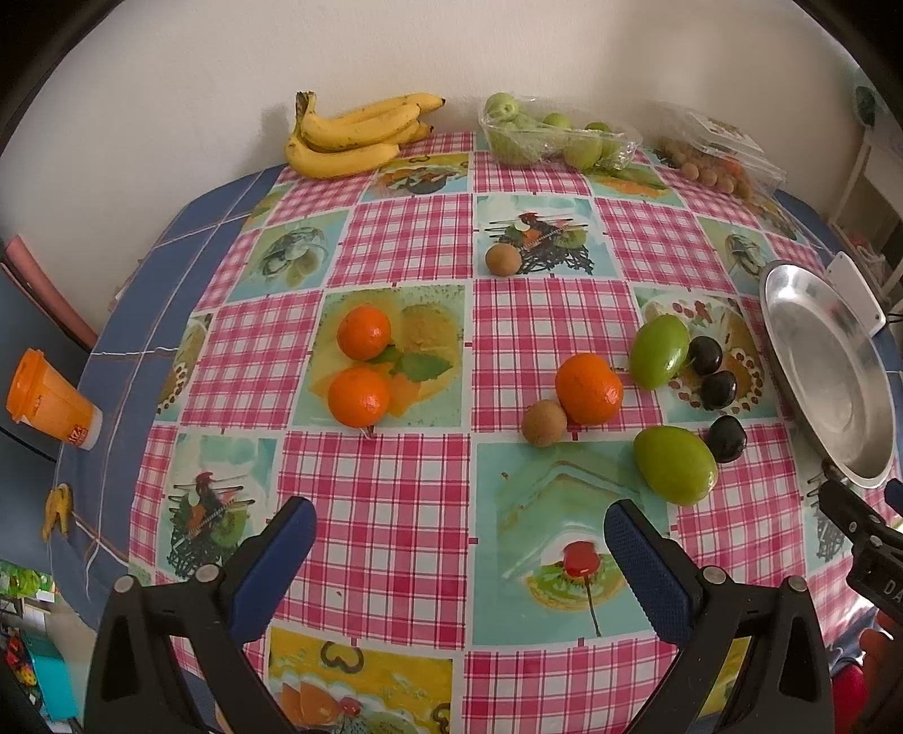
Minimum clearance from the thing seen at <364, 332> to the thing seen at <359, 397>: 1.7 centimeters
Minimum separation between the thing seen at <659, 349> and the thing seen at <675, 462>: 2.7 centimeters
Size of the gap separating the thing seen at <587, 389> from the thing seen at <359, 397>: 9.3 centimeters
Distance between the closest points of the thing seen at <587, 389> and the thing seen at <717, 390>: 7.1 centimeters
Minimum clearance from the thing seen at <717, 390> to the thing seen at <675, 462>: 4.5 centimeters
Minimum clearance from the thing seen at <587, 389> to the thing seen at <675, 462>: 1.8 centimeters
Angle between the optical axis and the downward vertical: 31°
